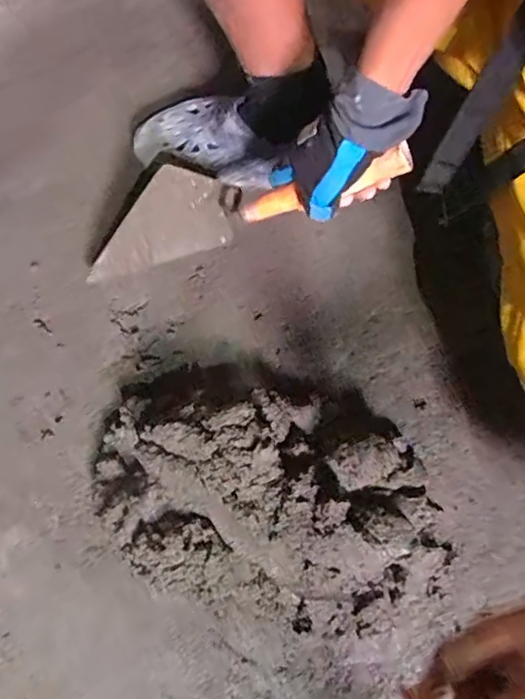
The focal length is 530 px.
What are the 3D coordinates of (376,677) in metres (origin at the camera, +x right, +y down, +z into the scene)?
(0.112, 0.321, 0.523)

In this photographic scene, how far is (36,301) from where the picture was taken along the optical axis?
0.612 metres

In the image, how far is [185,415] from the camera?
0.506 meters

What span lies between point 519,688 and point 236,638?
275 millimetres

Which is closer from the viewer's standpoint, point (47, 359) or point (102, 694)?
point (102, 694)

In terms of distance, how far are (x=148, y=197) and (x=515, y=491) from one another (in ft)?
1.603

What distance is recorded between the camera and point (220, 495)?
50.7 centimetres

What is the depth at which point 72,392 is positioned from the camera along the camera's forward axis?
0.591m

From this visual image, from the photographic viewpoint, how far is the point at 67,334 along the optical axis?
60.8cm

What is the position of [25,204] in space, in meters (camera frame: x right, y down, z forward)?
(-0.287, -0.176, 0.643)

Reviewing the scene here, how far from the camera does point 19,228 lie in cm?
63.0

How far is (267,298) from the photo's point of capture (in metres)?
0.619

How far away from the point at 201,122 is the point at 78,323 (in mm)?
268

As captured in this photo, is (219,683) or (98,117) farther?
(98,117)

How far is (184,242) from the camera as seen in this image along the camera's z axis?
1.939 feet

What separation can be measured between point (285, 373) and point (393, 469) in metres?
0.155

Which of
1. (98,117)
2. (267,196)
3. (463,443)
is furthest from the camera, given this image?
(98,117)

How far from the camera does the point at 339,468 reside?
1.755ft

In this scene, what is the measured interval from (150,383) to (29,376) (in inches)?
5.37

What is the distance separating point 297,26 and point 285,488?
0.432 metres

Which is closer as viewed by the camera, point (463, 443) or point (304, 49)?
point (304, 49)

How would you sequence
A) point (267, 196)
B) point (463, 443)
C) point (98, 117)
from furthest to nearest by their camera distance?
1. point (98, 117)
2. point (463, 443)
3. point (267, 196)

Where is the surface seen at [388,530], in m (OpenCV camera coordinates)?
(0.120, 0.172, 0.507)
